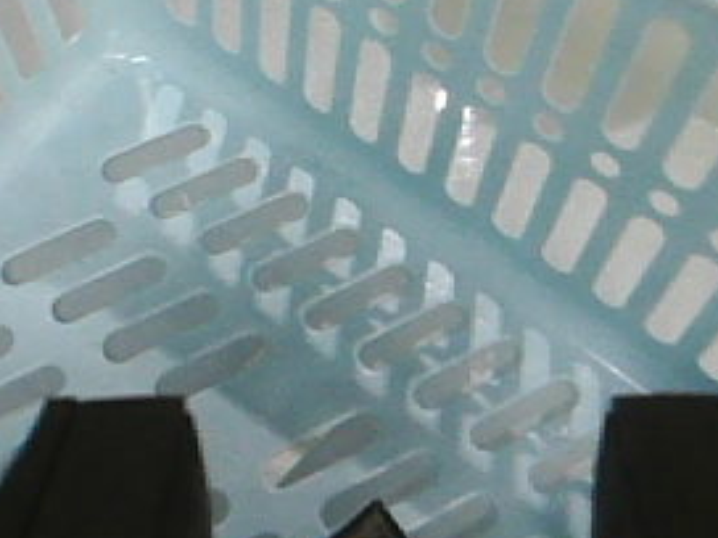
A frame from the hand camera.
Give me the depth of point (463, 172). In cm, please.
39.9

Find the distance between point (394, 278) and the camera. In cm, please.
42.8

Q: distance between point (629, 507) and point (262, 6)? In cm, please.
31.8

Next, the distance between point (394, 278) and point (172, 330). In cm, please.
7.4

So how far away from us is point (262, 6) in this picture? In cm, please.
40.0

